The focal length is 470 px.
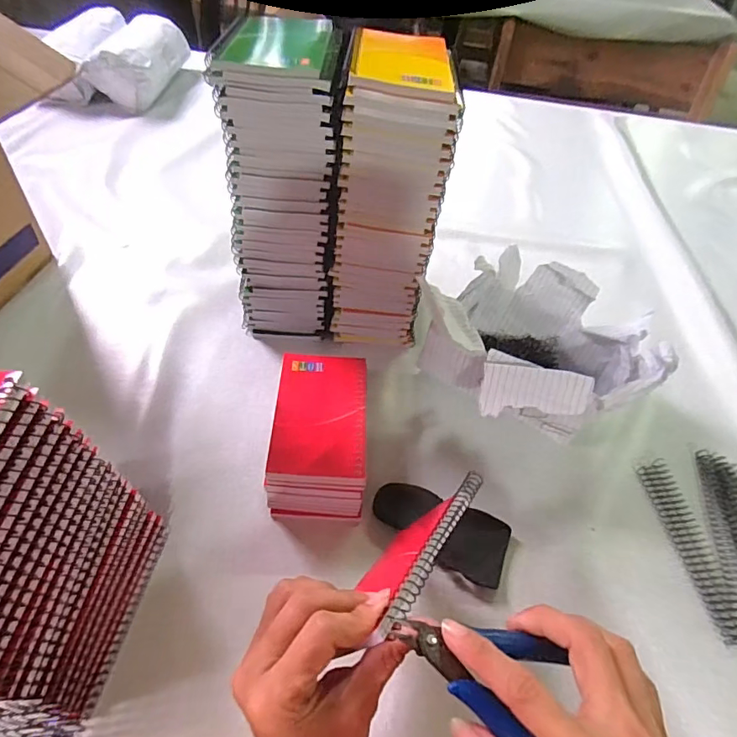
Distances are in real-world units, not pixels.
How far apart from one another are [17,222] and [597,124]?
1.096 m

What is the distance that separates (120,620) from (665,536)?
1.509 ft

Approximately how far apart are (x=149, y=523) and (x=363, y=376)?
0.215 meters

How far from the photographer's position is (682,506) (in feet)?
1.466

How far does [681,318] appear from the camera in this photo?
2.050ft

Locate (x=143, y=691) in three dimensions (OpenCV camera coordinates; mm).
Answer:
(-157, 225, 330)

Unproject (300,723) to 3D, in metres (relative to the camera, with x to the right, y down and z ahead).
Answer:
(-0.031, 0.165, 0.219)

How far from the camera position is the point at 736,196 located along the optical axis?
90.9 cm

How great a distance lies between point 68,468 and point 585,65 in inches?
99.93

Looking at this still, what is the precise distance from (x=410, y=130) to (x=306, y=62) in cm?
9.2

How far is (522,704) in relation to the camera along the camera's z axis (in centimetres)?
20.5

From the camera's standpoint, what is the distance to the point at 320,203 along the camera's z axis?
0.434 m

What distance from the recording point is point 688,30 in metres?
1.858

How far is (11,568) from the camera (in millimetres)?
226

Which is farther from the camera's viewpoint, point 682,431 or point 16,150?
point 16,150

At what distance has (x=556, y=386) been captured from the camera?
404 millimetres

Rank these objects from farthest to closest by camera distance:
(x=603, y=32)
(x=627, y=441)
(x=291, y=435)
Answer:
(x=603, y=32), (x=627, y=441), (x=291, y=435)

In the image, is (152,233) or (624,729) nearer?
(624,729)

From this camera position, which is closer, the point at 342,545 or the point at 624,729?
the point at 624,729

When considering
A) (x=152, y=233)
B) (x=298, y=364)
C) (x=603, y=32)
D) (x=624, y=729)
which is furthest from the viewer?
(x=603, y=32)

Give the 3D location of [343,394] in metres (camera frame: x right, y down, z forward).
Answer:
(-0.023, 0.024, 0.431)

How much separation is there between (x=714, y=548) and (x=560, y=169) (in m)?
0.717

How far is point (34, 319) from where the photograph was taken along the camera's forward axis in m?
0.525
